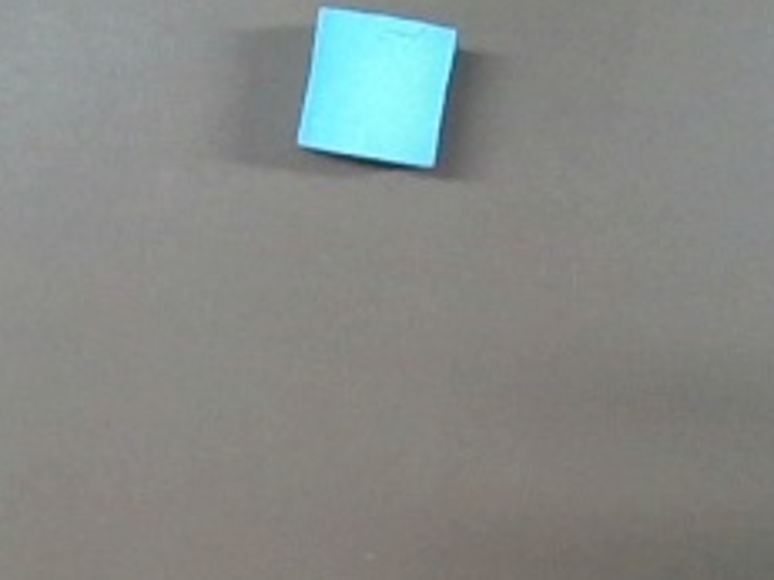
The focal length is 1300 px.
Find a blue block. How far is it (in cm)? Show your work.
Location: (376, 88)
Opposite edges: (365, 159), (389, 17)
Size in the image = sqrt((389 - 365)**2 + (159 - 17)**2) = 144 px
True size ~ 6.1 cm
Distance from the camera = focal length * true size / size in the image = 1300 * 6.1 / 144 = 55.1 cm
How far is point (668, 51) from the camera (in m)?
0.620
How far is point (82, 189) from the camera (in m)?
0.630
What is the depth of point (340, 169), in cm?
62.8
